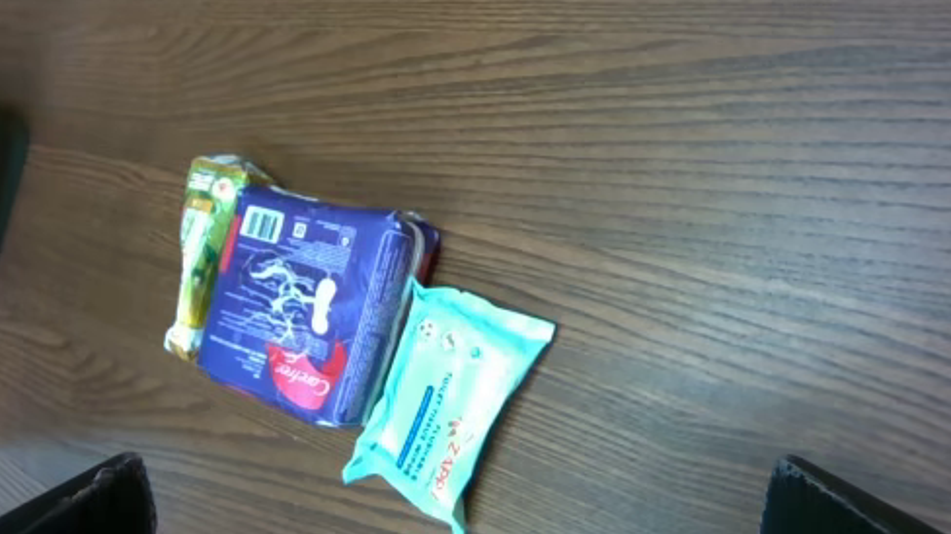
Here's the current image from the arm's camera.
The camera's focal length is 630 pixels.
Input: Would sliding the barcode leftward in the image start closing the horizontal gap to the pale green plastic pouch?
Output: No
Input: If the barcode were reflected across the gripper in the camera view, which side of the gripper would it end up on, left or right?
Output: Right
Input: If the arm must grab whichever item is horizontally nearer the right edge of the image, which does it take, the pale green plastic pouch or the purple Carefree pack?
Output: The pale green plastic pouch
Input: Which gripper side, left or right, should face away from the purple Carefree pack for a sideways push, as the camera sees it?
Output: Right
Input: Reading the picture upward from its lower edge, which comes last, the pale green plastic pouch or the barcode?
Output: The barcode
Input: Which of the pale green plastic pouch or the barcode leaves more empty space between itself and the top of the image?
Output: The pale green plastic pouch
